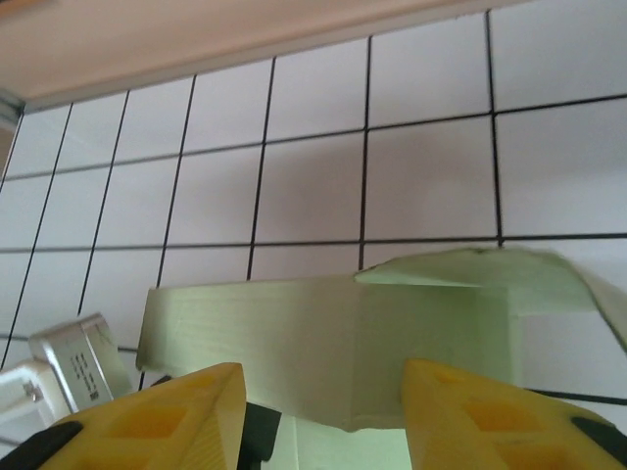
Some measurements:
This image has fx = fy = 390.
From the camera's point of view, is pixel (415, 307) or pixel (286, 117) farther away?

pixel (286, 117)

Pixel (79, 354) is how far from the camera (inches)?

6.1

Find which of pixel (456, 249) and pixel (344, 66) lies farther from the camera.

pixel (344, 66)

Compared with pixel (188, 243), is pixel (516, 232) closer to the camera?

yes

dist pixel (456, 249) to pixel (415, 307) (inches)?

7.3

